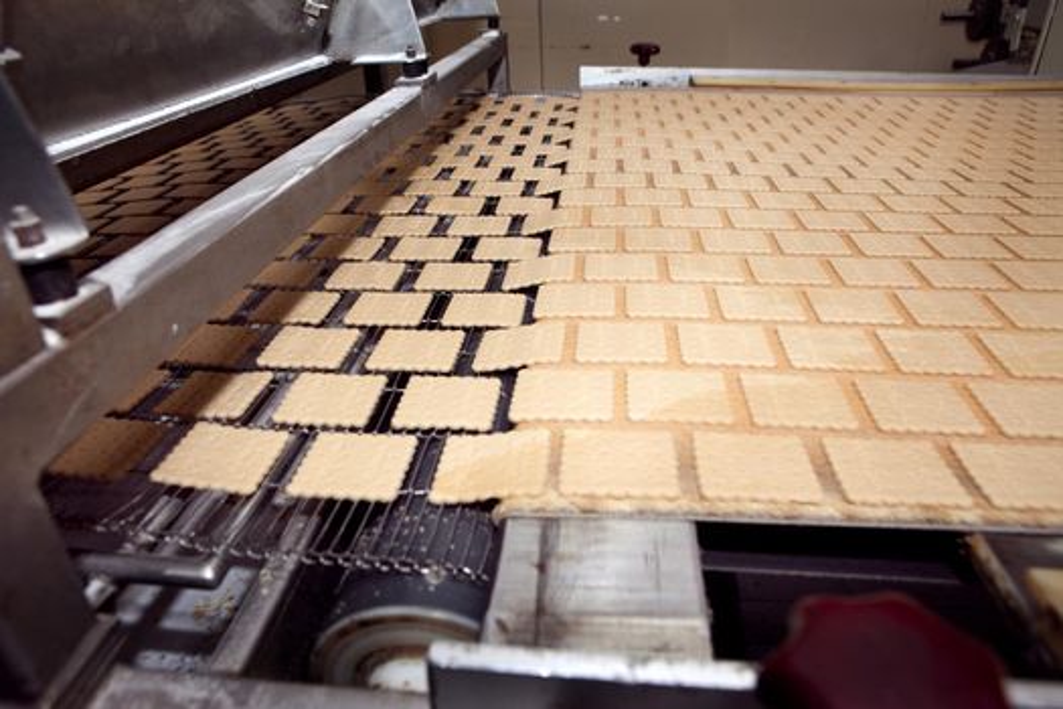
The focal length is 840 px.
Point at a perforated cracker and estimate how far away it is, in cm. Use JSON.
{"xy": [893, 473], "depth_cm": 38.5}
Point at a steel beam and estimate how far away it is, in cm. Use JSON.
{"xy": [600, 588], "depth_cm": 32.7}
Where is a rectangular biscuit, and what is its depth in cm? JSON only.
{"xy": [221, 458], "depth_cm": 41.3}
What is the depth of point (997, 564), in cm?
33.6
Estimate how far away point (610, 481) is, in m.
0.39
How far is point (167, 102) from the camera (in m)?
0.54
